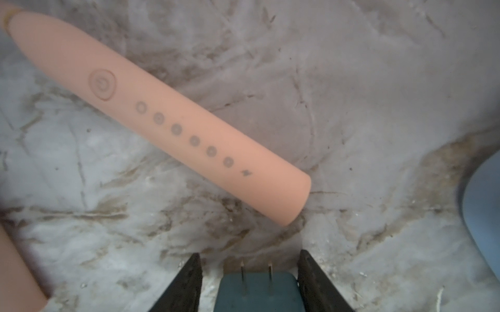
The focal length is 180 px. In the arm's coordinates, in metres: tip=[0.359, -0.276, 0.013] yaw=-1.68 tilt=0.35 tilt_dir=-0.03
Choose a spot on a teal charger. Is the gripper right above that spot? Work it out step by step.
Teal charger: at (257, 292)
Spot straight below the gripper: (247, 261)
Offset right in the image ≈ 0.006 m
Offset up in the image ≈ -0.004 m
Image right, in the arm's axes = (cos(yaw), sin(yaw)) = (cos(-1.68), sin(-1.68)) = (-0.109, -0.994)
Image up, in the arm's axes = (-sin(yaw), cos(yaw)) = (0.994, -0.109)
Move = offset right × image right + offset up × image up = 0.006 × (-0.109, -0.994) + (-0.004) × (0.994, -0.109) = (-0.005, -0.006) m
New position = tip + move = (0.359, -0.276) + (-0.005, -0.006) = (0.354, -0.282) m
Length of the move = √((-0.005)² + (-0.006)²) = 0.008 m
Lined up (within 0.02 m)? 0.008 < 0.02, so yes
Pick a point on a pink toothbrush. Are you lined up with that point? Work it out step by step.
Pink toothbrush: at (162, 121)
Spot straight below the gripper: (247, 261)
Offset right in the image ≈ -0.032 m
Offset up in the image ≈ 0.068 m
Image right, in the arm's axes = (cos(yaw), sin(yaw)) = (cos(-1.68), sin(-1.68)) = (-0.109, -0.994)
Image up, in the arm's axes = (-sin(yaw), cos(yaw)) = (0.994, -0.109)
Move = offset right × image right + offset up × image up = -0.032 × (-0.109, -0.994) + 0.068 × (0.994, -0.109) = (0.071, 0.024) m
New position = tip + move = (0.359, -0.276) + (0.071, 0.024) = (0.430, -0.252) m
Length of the move = √(0.071² + 0.024²) = 0.075 m
Lined up (within 0.02 m)? 0.075 ≥ 0.02, so no
